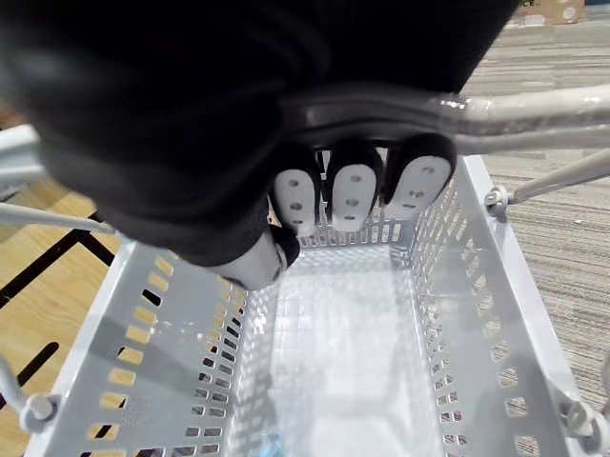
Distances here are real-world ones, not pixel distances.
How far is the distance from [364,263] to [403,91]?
1.165ft

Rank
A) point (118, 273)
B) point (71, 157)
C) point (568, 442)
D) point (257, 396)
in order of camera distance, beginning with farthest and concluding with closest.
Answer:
1. point (257, 396)
2. point (118, 273)
3. point (568, 442)
4. point (71, 157)

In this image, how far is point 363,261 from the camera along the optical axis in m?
0.410

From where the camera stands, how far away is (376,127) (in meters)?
0.074

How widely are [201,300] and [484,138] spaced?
0.866 feet

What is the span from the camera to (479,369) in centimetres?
17.4

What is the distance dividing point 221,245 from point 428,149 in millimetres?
59

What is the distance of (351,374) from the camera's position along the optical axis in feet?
1.057

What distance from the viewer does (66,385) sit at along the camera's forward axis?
5.90 inches

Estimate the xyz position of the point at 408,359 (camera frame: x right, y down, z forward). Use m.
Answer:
(0.123, 0.133, 0.319)

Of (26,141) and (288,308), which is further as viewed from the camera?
(288,308)

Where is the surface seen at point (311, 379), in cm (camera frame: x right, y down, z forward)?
(1.6, 15.9, 32.7)

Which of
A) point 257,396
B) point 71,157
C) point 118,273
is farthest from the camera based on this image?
point 257,396

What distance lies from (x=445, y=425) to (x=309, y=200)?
275mm

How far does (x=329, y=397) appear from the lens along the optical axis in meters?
0.312

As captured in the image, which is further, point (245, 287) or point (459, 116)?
point (245, 287)

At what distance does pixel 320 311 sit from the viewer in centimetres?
37.3

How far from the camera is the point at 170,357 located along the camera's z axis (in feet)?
0.747

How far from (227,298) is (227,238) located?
274mm

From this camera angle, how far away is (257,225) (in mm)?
81

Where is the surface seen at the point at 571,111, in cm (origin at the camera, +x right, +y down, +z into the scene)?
(6.3, -2.9, 6.5)

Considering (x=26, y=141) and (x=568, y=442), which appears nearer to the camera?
(x=26, y=141)

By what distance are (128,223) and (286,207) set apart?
45mm
